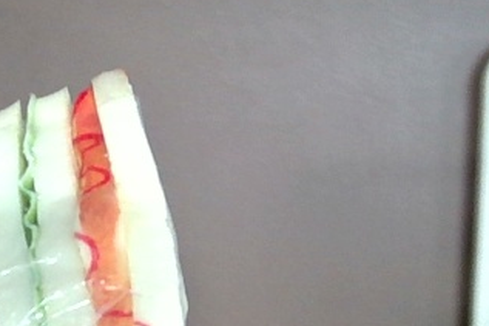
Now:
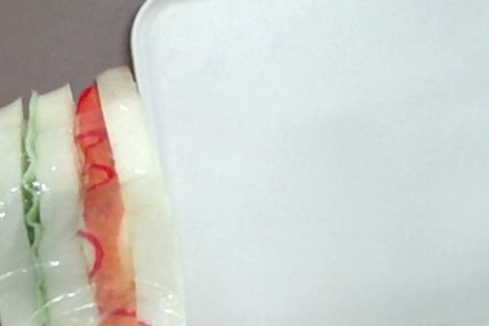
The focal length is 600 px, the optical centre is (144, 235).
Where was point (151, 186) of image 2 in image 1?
moved
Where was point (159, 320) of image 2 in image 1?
moved
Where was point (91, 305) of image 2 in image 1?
moved
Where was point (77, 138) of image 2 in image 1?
moved
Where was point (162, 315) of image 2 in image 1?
moved
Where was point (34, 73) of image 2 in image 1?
[386, 93]
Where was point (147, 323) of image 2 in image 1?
moved
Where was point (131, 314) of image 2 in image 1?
moved
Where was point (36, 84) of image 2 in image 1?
[386, 103]
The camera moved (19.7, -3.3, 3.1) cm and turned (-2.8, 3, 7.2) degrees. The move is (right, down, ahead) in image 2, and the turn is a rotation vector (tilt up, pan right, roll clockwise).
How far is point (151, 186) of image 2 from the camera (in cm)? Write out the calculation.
In image 1: it moved, so can't triangulate
Depth: about 16.4 cm
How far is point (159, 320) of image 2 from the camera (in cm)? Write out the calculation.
In image 1: it moved, so can't triangulate
Depth: about 14.7 cm
